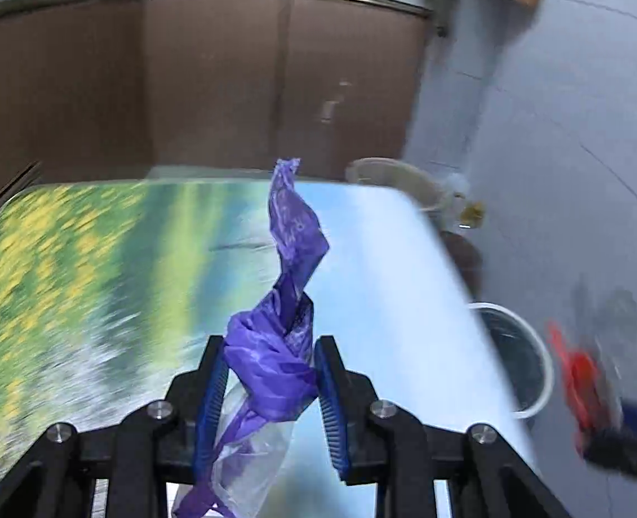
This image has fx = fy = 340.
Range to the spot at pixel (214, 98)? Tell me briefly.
Measured from the camera, the spot at pixel (214, 98) is 39.3 in away.
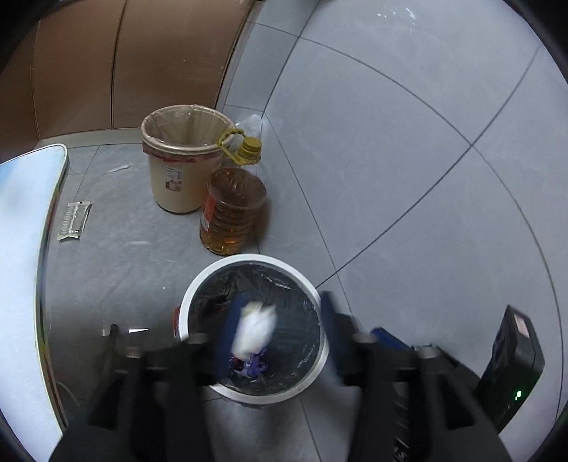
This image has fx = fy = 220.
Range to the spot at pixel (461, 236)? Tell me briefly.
Measured from the camera, the spot at pixel (461, 236) is 7.1 in away.
